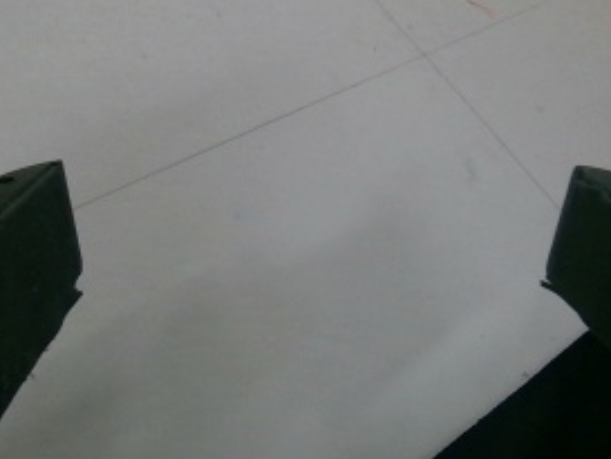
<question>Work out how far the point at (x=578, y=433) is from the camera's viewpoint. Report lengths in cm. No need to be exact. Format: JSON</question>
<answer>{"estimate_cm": 14}</answer>
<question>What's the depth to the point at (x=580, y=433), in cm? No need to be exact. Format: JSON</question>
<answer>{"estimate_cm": 14}</answer>
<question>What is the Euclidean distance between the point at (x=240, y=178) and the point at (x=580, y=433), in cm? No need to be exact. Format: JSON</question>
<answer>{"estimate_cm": 12}</answer>
